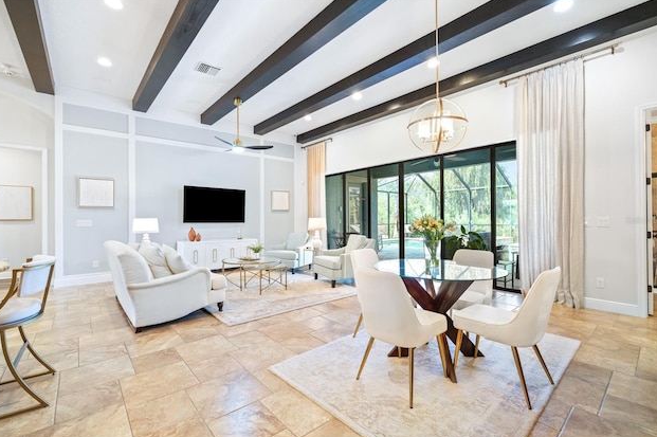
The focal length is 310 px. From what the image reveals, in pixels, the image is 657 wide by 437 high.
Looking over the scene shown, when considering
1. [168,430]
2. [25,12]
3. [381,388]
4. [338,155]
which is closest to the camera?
[168,430]

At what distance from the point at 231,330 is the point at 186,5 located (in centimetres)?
312

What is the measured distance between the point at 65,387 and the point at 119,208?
160 inches

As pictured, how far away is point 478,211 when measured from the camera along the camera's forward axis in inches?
194

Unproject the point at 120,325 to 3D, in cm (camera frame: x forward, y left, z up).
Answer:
(333, 230, -118)

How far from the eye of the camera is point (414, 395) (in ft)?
6.60

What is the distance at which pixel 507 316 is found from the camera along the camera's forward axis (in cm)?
225

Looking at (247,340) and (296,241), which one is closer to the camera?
(247,340)

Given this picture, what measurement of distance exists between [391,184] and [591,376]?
14.5 feet

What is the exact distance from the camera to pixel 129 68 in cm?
432

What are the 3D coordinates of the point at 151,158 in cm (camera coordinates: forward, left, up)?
(579, 337, 115)

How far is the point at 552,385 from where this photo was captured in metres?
2.13

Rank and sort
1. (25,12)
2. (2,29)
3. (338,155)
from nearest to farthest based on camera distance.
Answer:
1. (25,12)
2. (2,29)
3. (338,155)

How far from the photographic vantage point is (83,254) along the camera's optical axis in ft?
16.8

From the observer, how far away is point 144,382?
7.15ft

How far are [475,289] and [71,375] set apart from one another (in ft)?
12.0

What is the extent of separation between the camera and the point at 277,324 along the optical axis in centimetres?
335

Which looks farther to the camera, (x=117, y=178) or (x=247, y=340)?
(x=117, y=178)

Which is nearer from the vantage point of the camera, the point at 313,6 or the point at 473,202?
the point at 313,6

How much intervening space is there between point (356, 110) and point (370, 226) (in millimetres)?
2410

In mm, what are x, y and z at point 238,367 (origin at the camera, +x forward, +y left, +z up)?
(2391, 709, -1175)

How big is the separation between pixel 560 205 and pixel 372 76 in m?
2.94

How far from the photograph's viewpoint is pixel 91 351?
266 cm
